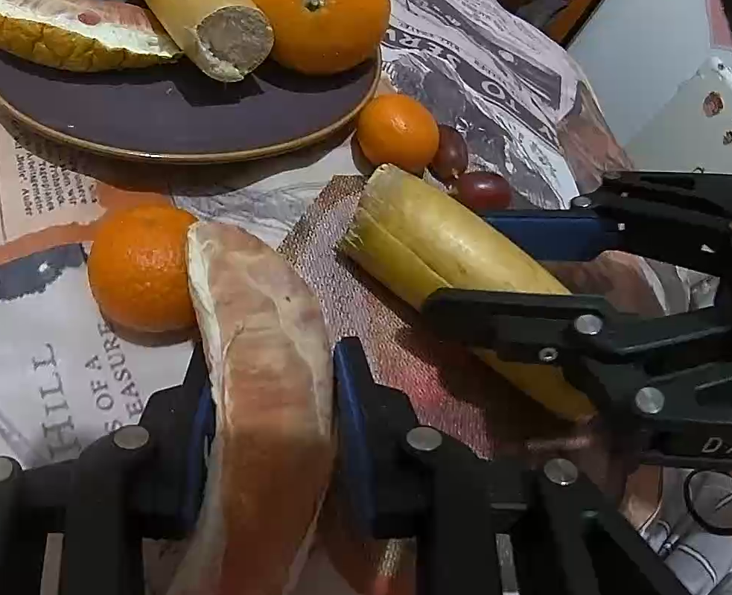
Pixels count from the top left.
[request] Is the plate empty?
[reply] No, it has fruit on it.
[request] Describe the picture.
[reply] Two black grippers with blue pads hold a peeled citrus segment and a yellow, banana-like piece over a newspaper-print cloth, with small oranges, grapes and a dark plate of fruit nearby.
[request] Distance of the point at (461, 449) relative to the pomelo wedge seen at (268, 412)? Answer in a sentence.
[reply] Taking depth into account, the pomelo wedge seen at (268, 412) and the point at (461, 449) are 4 centimetres apart.
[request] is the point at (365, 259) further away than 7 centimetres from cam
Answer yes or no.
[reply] Yes
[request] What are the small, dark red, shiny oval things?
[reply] They look like red grapes.
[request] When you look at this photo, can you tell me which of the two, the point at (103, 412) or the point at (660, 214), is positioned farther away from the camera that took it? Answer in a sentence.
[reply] For the point at (103, 412) versus the point at (660, 214), the deeper object is the point at (660, 214).
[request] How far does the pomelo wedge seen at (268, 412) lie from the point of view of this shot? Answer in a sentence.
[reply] The range from the camera to the pomelo wedge seen at (268, 412) is 9 centimetres.
